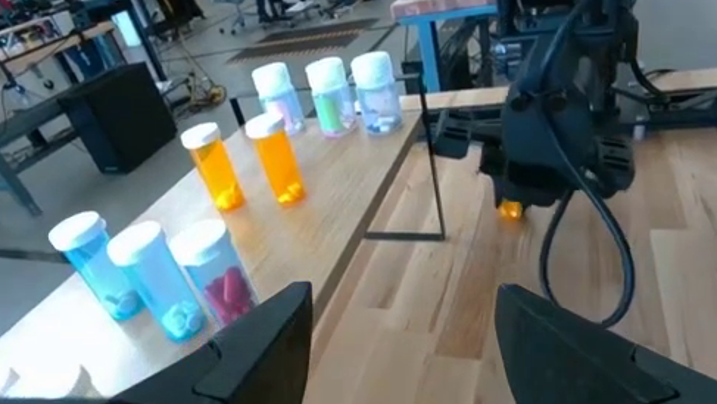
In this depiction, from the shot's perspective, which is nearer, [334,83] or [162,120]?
[334,83]

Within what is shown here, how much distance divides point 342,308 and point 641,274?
0.884 feet

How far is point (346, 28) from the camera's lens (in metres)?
4.58

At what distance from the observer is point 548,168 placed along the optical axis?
31.2 cm

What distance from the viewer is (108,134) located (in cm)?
306.1

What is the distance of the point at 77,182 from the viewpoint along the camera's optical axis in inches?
127.35

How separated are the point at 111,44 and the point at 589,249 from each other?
12.797 ft

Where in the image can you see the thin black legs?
(433,170)

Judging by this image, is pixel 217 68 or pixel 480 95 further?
pixel 217 68

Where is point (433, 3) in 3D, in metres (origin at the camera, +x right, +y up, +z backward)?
(0.251, 0.657, -1.607)

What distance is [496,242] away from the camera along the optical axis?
0.49 metres

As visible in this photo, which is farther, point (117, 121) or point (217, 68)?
point (217, 68)

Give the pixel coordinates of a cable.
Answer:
[627, 263]

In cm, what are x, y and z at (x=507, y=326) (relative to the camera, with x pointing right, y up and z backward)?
(3.1, -2.6, -9.8)

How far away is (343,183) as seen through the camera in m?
0.36

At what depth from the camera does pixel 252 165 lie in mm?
419

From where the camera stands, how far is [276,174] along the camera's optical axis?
0.34 meters

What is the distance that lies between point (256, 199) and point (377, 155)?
0.329 feet

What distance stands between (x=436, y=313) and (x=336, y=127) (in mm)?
188
